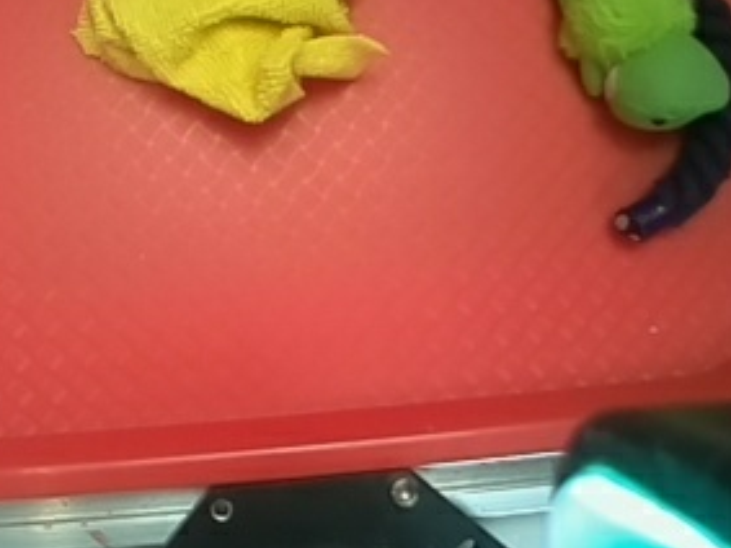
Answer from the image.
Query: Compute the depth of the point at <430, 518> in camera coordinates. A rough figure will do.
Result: approx. 28 cm
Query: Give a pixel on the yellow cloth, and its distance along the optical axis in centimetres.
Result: <228, 9>, 28 cm
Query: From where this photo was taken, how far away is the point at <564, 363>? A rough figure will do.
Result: approx. 31 cm
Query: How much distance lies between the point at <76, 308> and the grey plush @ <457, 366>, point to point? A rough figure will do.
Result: I can't answer that: there isn't a grey plush in the photo.
